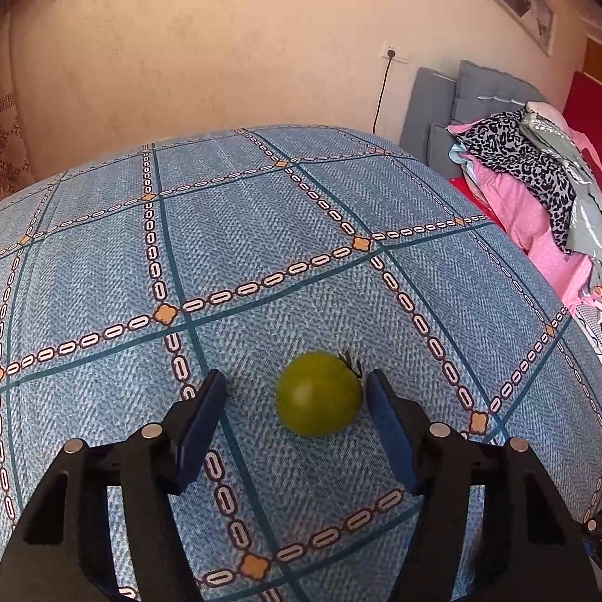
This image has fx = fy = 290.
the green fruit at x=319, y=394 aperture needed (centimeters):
3
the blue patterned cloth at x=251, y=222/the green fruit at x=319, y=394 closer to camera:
green fruit
